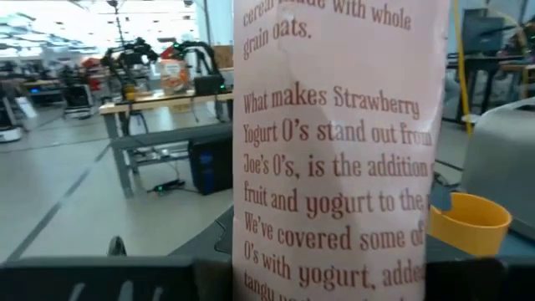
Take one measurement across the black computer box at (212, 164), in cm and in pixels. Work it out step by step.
True span ~ 48.8 cm
Edges: (208, 137), (217, 191)
Apparent span = sqrt((217 - 208)**2 + (191 - 137)**2) = 55 px
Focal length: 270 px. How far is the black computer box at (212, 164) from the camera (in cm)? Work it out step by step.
Distance = focal length * true span / apparent span = 270 * 48.8 / 55 = 239.6 cm
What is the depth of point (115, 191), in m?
2.523
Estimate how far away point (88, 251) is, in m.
1.712
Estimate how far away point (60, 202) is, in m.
2.349
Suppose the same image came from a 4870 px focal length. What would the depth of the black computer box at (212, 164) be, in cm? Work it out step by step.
Distance = focal length * true span / apparent span = 4870 * 48.8 / 55 = 4321.0 cm
